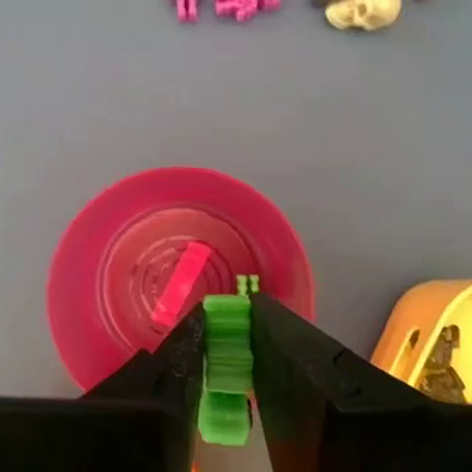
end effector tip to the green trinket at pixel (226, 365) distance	1.6 centimeters
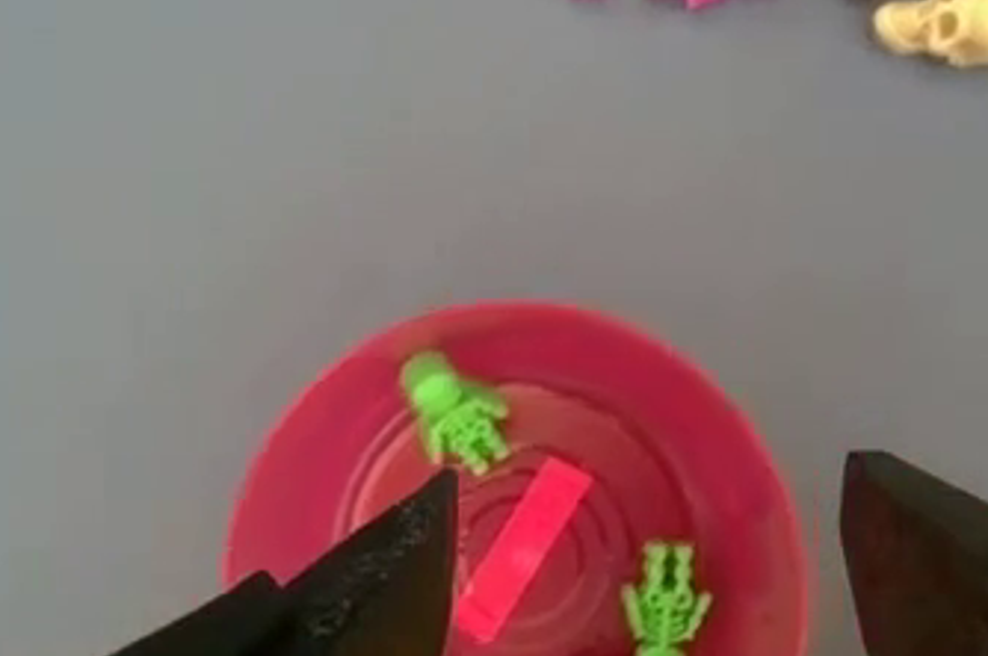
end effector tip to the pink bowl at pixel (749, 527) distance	10.9 centimeters
